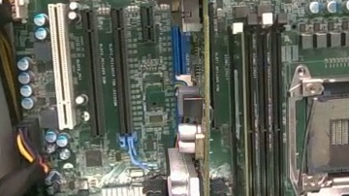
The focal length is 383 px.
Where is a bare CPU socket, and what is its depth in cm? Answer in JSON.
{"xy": [338, 124], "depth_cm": 27.9}
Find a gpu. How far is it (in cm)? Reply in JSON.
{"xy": [183, 192], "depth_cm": 13.4}
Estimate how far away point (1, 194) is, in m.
0.212
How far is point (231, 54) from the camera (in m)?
0.269
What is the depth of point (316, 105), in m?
0.276
